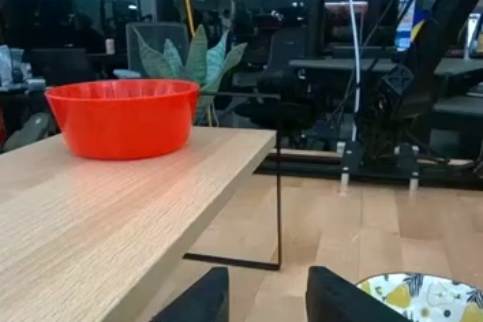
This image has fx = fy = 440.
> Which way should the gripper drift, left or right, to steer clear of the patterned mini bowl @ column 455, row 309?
left
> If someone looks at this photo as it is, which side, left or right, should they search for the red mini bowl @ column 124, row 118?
left
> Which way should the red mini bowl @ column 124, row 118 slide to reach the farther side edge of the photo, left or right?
right
